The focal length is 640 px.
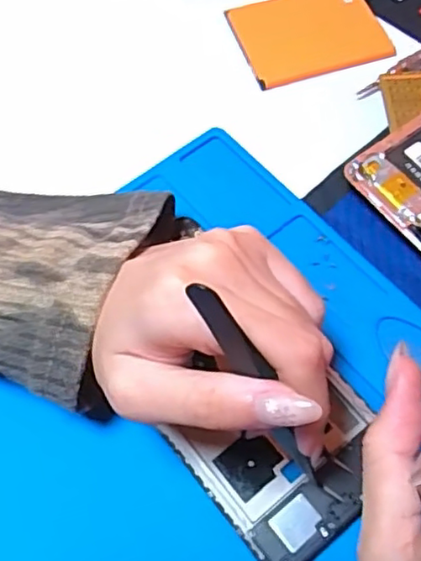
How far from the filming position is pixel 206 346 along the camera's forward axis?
0.189 metres

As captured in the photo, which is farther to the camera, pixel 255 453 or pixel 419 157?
pixel 419 157

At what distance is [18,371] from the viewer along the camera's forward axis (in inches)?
9.43

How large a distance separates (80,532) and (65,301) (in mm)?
91

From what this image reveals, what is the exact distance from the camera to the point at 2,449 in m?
0.264

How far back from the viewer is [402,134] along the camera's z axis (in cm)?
30.5

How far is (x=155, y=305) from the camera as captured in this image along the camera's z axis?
0.189m

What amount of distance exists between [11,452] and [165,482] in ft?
0.207

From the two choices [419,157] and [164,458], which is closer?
[164,458]

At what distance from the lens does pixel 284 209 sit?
310 millimetres

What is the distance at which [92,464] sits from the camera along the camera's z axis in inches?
10.25

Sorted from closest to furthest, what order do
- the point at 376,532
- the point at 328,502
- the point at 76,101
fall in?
the point at 376,532 → the point at 328,502 → the point at 76,101

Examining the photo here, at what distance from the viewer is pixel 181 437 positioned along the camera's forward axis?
25.5 centimetres

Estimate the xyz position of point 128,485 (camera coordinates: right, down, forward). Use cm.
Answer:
(-3.2, 8.1, 25.6)

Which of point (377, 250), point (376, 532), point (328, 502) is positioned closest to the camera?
point (376, 532)

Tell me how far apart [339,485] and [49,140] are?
1.258 ft

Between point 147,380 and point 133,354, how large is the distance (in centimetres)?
1.2

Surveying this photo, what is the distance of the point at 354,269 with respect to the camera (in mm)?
292

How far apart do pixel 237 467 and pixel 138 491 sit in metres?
0.040

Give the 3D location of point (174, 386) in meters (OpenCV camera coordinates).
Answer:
(-0.010, 0.032, 0.192)

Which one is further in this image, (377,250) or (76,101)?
(76,101)

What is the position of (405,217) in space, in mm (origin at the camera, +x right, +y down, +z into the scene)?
(90, -29, 287)

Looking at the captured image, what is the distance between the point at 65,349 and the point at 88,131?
0.346 meters
